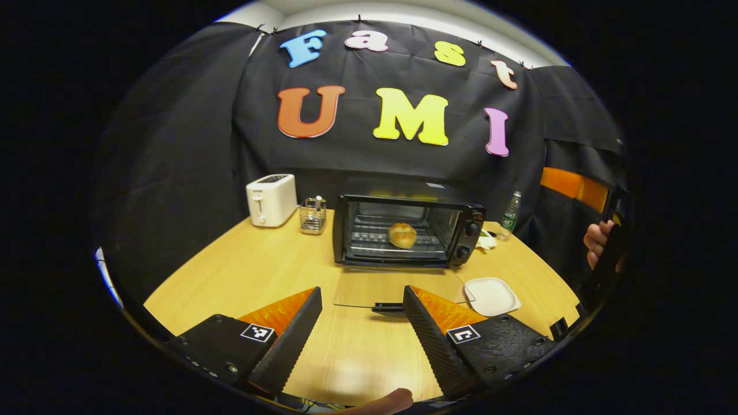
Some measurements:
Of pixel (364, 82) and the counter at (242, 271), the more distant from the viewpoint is pixel (364, 82).
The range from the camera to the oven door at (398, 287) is 0.37 metres.
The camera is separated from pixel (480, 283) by 0.36 metres.
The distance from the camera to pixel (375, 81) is 0.65 metres.
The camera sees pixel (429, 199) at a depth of 0.38 metres.
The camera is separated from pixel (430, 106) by 0.69 metres.
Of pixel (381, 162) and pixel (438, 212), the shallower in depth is pixel (438, 212).
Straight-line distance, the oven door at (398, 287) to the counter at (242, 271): 0.37 metres.
